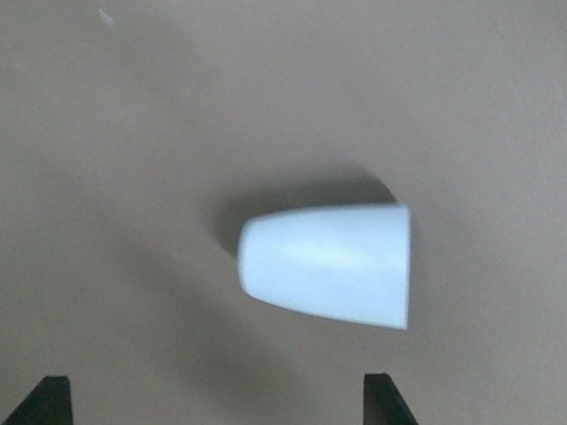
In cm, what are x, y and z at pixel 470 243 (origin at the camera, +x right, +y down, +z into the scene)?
(12.8, 2.1, 35.2)

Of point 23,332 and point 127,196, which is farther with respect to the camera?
point 23,332

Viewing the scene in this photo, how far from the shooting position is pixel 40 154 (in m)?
0.363

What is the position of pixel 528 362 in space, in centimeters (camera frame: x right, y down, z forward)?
(18.2, 11.2, 38.3)

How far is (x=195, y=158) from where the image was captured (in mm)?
350

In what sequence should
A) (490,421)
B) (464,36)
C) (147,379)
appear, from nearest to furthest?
(464,36) < (490,421) < (147,379)

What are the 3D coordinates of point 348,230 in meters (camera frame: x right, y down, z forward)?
(0.038, 0.011, 0.305)

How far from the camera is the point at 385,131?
0.329m

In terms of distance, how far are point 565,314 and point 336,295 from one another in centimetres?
18.0

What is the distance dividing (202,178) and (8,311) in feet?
0.747

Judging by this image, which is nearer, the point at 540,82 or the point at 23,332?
the point at 540,82

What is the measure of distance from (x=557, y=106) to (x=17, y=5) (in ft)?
1.149

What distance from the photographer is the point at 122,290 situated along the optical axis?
402 millimetres

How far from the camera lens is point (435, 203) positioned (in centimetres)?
34.4

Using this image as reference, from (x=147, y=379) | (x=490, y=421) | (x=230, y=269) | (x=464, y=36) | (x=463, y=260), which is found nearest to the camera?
(x=464, y=36)

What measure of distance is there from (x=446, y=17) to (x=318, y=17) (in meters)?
0.074

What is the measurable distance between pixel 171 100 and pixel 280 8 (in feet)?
0.307

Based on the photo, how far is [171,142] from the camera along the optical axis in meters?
0.348

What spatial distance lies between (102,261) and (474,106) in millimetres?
293

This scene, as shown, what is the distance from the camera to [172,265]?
0.387m

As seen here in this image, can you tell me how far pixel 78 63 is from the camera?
0.333 metres

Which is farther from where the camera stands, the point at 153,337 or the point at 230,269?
the point at 153,337

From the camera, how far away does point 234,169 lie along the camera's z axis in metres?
0.351
